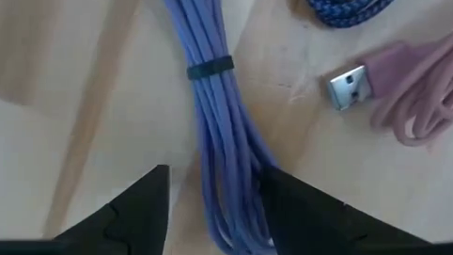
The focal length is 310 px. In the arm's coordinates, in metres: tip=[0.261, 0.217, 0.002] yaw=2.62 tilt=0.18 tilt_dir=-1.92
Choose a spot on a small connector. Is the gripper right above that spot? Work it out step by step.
Small connector: at (349, 87)
Going straight down, the gripper lands at: (216, 178)
Offset right in the picture: about 0.046 m
Offset up in the picture: about 0.032 m
Picture right, in the arm's axes = (cos(yaw), sin(yaw)) = (cos(2.62), sin(2.62)) = (-0.867, 0.498)
Picture up, in the arm's axes = (-sin(yaw), cos(yaw)) = (-0.498, -0.867)
Move = offset right * picture right + offset up * picture up = 0.046 * (-0.867, 0.498) + 0.032 * (-0.498, -0.867) = (-0.056, -0.005) m
Goal = tip + move = (0.261, 0.217) + (-0.056, -0.005) = (0.205, 0.212) m
Distance to move = sqrt((-0.056)^2 + (-0.005)^2) = 0.056 m
Lined up (within 0.02 m)? 0.056 >= 0.02, so no
